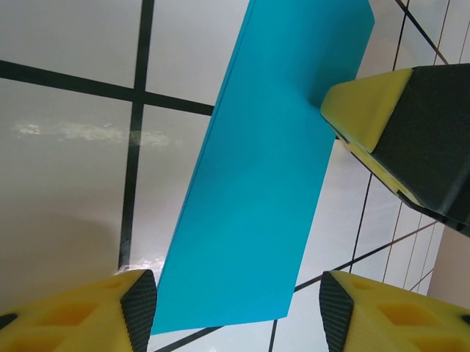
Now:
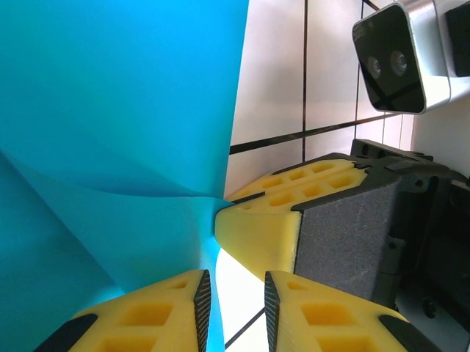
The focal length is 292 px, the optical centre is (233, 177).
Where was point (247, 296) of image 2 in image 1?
[317, 256]
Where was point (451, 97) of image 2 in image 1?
out of view
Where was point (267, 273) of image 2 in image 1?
on the gripper
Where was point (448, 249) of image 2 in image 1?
out of view
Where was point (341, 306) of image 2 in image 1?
on the gripper
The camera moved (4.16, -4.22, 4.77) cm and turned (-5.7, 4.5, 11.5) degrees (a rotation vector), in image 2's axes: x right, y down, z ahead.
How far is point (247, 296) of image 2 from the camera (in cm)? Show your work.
Same point in image 1: (317, 256)
Lens distortion: small
Without the rotation = (317, 256) rotated by (5.7, -4.5, -11.5) degrees = (302, 209)
Parallax in y = 209 - 296 = -87 px
Pixels from centre = 209 - 177 = 32 px
Depth = (focal length · move down - pixels from centre · move ahead) / parallax = (292 · (-4.22) - 32 · 4.77) / (-87) = (-1232.24 - 152.64) / (-87) = -1384.88 / (-87) = 15.9 cm
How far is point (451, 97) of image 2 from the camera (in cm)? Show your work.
Same point in image 1: out of view, so can't triangulate
Depth by eye ≈ 10.1 cm
